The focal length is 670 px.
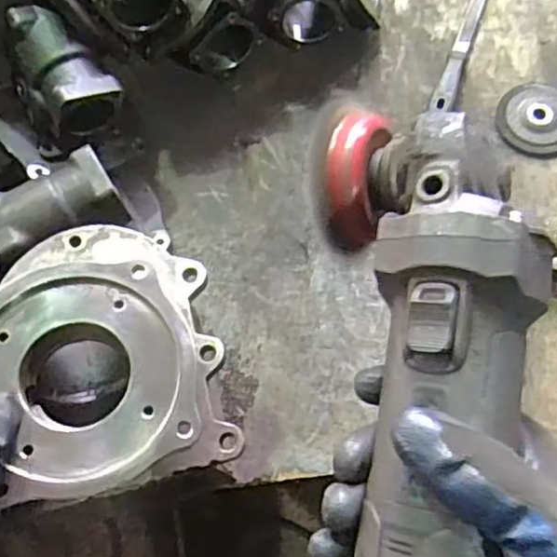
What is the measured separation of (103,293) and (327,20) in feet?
1.647

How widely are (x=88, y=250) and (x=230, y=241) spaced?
0.197 metres

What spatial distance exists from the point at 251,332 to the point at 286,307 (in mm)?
46

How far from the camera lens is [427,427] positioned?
238 millimetres

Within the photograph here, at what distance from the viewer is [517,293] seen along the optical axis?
261mm

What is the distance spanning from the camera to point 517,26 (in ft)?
2.766

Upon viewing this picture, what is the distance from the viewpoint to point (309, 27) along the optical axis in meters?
0.819

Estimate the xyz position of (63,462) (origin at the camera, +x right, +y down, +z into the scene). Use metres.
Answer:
(-0.137, 0.118, 0.437)

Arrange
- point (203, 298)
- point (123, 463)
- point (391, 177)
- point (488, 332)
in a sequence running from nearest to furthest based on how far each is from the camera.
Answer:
point (488, 332)
point (391, 177)
point (123, 463)
point (203, 298)

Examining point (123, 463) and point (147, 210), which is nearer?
point (123, 463)

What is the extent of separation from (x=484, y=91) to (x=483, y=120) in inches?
1.55

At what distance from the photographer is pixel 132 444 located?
0.443 meters

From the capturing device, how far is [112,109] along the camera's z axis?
2.382 ft

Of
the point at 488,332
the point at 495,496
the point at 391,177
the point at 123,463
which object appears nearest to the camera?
the point at 495,496

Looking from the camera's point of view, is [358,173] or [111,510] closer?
[358,173]

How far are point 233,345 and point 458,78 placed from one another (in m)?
0.413

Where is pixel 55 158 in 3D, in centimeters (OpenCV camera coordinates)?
(-24.3, -13.1, 74.1)

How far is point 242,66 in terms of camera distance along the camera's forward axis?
81.5 cm

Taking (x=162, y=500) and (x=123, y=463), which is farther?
(x=162, y=500)

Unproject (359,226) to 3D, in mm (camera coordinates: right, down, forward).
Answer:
(38, -24, 314)

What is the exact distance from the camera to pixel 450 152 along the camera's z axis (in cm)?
28.1

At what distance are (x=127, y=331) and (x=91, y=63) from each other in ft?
1.178

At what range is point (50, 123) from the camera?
28.15 inches
